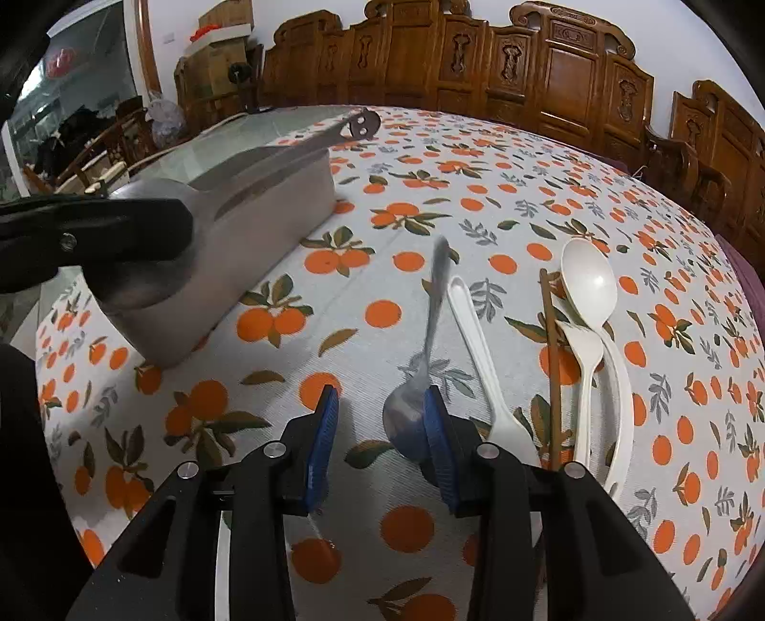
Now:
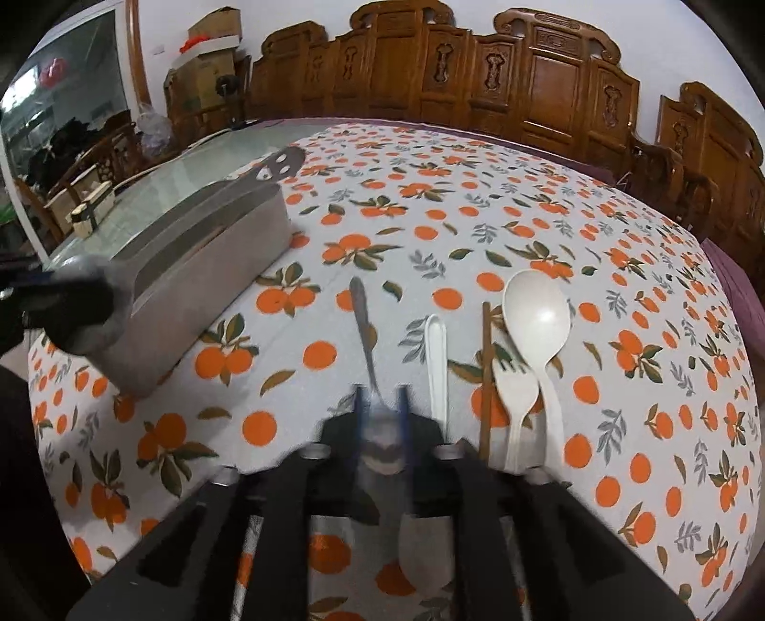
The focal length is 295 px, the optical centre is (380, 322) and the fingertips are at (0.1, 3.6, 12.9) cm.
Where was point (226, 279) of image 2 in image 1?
[274, 239]
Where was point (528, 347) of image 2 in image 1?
[586, 310]
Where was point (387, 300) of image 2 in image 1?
[445, 262]
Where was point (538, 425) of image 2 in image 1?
[601, 383]
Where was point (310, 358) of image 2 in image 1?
[372, 317]
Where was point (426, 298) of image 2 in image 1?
[483, 262]
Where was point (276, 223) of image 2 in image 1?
[325, 186]
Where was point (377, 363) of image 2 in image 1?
[446, 320]
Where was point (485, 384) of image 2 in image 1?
[551, 343]
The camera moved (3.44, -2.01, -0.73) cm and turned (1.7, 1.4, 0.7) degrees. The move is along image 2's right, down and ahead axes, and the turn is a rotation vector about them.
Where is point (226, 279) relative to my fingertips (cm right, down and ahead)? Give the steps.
Match in image 1: (274, 239)
Lens distortion: too large to triangulate
Estimated depth ≈ 19.7 cm
Right of the camera ≈ -11.5 cm
Down from the camera ≈ -3.2 cm
Offset = (right, down, depth) - fingertips = (-11.5, -3.2, 19.7) - (0.1, 3.6, 12.9) = (-11.6, -6.8, 6.8) cm
If I closed now, would that point be between the fingertips? no
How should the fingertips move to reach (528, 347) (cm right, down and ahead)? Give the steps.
Match in image 1: (586, 310)
Lens distortion: too large to triangulate
Estimated depth ≈ 16.0 cm
Right of the camera ≈ 8.8 cm
Down from the camera ≈ 1.5 cm
Offset = (right, down, depth) - fingertips = (8.8, 1.5, 16.0) - (0.1, 3.6, 12.9) = (8.7, -2.1, 3.1) cm
If I closed now, would that point be between the fingertips? no
